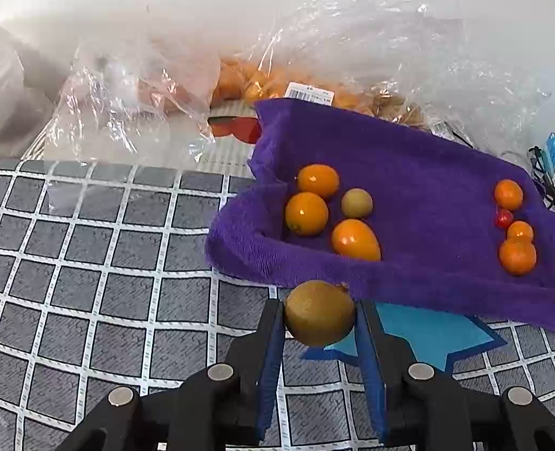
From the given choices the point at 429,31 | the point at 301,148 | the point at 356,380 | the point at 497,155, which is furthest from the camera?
the point at 497,155

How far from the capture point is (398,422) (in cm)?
6.1

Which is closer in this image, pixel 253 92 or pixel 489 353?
pixel 489 353

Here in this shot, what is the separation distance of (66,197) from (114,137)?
73 mm

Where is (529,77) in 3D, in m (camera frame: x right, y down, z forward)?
(0.430, -0.264, 0.412)

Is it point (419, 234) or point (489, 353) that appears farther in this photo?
point (419, 234)

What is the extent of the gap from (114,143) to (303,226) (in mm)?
193

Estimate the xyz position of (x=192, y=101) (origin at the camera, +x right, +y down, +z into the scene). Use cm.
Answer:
(-8.4, -11.7, 29.6)

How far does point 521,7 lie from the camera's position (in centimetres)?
32.7

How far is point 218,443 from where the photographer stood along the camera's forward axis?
5.8 centimetres

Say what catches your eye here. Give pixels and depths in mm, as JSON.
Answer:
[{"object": "grey checked cloth", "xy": [81, 260], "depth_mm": 220}, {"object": "small brown-green kiwi-like fruit", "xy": [320, 313], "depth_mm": 109}, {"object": "purple towel-lined tray", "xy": [432, 282], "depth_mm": 216}]

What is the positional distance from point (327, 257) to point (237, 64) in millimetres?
301

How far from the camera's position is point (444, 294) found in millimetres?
220

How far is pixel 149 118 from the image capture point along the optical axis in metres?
0.292

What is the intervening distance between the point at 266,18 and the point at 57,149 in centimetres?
31.3

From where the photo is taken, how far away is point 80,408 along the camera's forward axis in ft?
0.506

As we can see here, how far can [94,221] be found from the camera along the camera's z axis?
9.56 inches

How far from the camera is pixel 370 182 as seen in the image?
322mm
